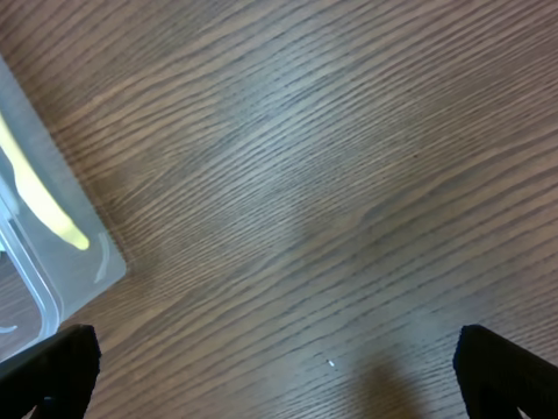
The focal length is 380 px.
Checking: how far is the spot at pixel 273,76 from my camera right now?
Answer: Close to 25.8 centimeters.
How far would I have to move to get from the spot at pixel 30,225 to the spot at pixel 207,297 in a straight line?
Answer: It comes to 15.4 centimeters.
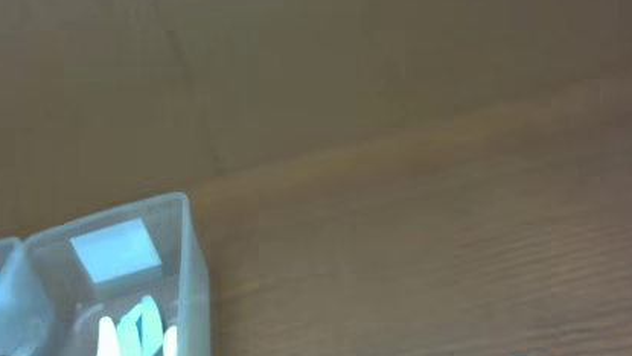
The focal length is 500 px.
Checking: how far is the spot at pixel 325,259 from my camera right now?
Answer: Close to 50.8 centimeters.
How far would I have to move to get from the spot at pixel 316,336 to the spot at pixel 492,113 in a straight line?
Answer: It comes to 40.4 centimeters.
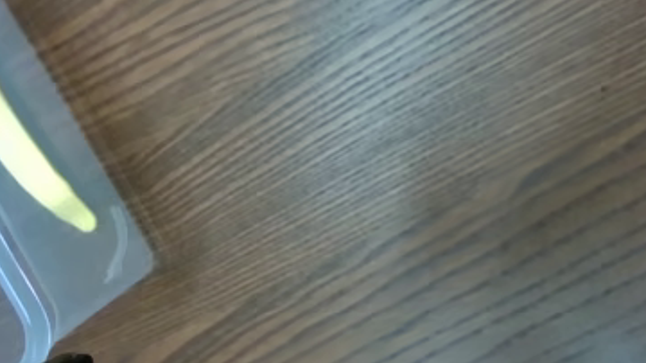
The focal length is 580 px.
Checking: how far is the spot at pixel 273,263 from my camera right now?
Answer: Close to 28.9 centimeters.
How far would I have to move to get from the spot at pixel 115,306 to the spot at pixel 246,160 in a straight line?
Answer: It comes to 10.9 centimeters.
